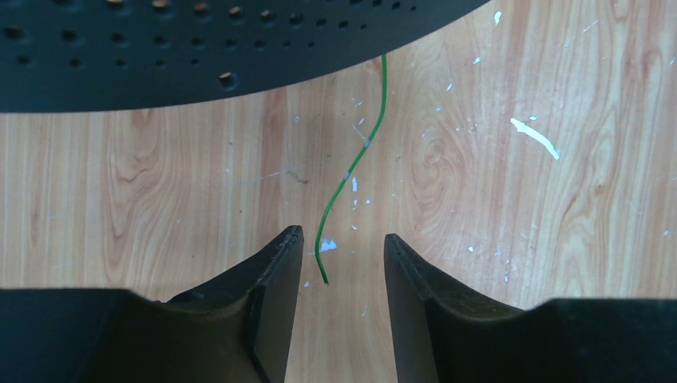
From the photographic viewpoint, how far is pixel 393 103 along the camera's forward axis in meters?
0.206

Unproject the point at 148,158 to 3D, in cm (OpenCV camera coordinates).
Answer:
(-13.3, -2.5, 23.2)

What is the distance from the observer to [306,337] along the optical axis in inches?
8.70

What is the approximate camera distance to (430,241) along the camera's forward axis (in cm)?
20.6

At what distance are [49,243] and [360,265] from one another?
0.747 feet

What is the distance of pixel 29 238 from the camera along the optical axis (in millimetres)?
250

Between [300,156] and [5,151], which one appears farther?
[5,151]

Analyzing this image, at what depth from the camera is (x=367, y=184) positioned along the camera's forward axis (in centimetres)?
21.0

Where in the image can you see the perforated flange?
[160,48]

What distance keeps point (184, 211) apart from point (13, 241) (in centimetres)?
14.1

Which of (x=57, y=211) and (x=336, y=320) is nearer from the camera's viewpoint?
(x=336, y=320)

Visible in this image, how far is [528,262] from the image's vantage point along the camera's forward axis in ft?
0.650

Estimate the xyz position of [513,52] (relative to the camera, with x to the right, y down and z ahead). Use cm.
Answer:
(9.6, -8.1, 19.4)

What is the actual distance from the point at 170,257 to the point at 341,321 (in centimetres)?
12.3

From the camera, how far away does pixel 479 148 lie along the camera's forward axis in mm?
199

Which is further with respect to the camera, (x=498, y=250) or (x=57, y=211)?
(x=57, y=211)

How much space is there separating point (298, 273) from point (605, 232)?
0.175 meters

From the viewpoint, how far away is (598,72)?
0.188m
